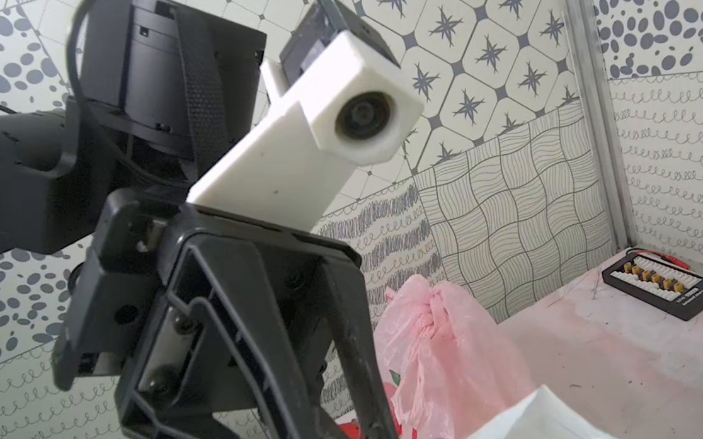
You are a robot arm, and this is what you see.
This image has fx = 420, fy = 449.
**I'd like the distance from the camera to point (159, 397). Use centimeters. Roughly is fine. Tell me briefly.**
Along the camera's viewing axis, point (159, 397) is 15 centimeters out.

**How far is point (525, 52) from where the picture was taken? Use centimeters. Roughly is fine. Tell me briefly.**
Along the camera's viewing axis, point (525, 52) is 62 centimeters out.

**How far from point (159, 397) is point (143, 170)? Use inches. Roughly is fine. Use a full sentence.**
Measured in 3D, the distance from point (143, 170) to point (159, 397) is 4 inches.

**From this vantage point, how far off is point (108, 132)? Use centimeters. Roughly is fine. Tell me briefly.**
Measured from the camera, point (108, 132) is 21 centimeters away.

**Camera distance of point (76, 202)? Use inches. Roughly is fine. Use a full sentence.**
Relative to the camera, point (76, 202) sits at a depth of 9 inches.

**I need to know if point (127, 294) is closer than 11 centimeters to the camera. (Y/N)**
N.

